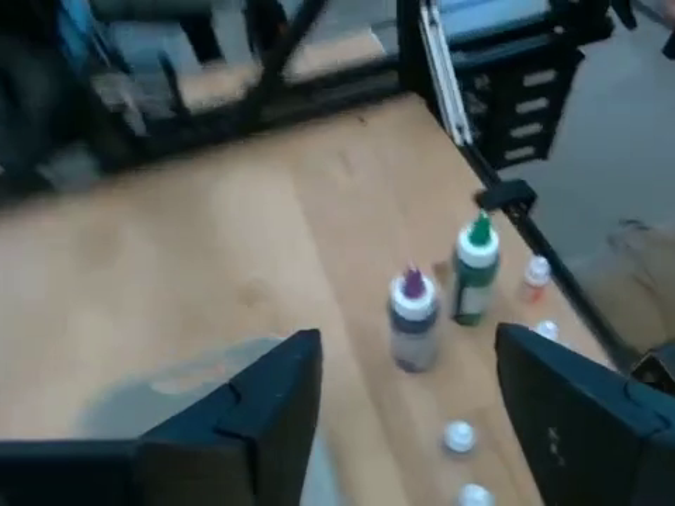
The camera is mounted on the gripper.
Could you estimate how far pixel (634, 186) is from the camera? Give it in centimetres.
Approx. 123.4 centimetres
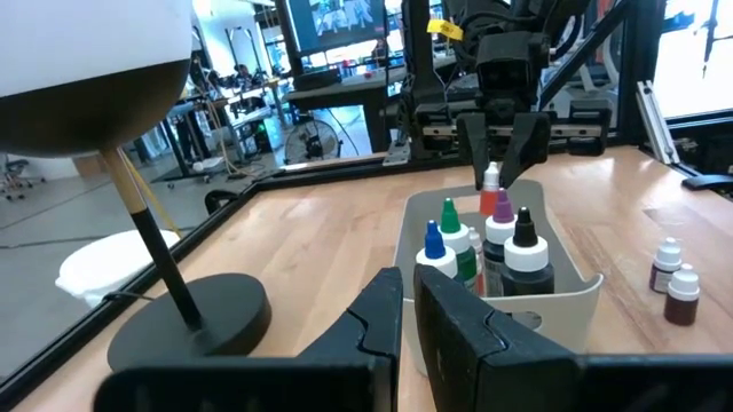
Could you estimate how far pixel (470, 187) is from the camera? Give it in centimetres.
Approx. 40.2 centimetres
